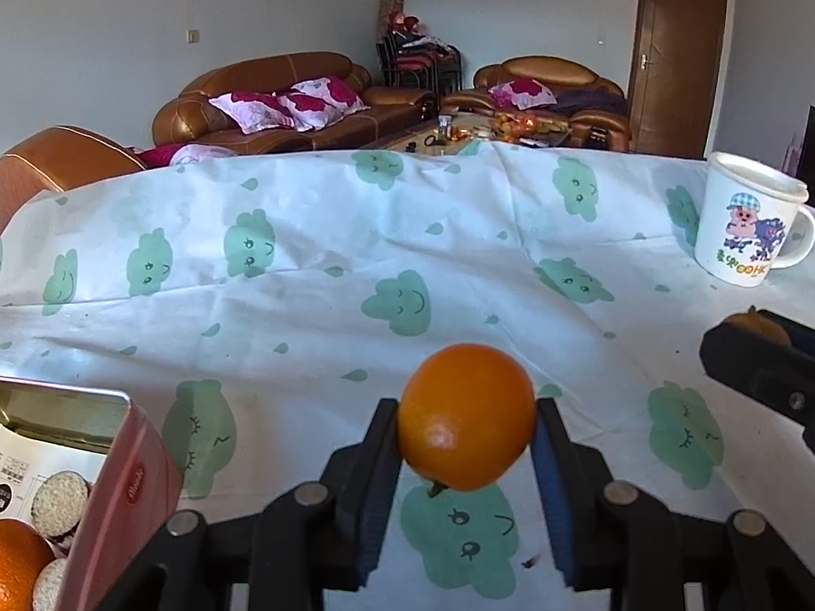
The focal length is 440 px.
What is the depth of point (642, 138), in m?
3.96
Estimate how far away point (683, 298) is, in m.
0.30
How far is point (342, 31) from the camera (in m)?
3.40
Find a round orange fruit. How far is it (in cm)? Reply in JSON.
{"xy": [465, 423], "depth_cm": 9.9}
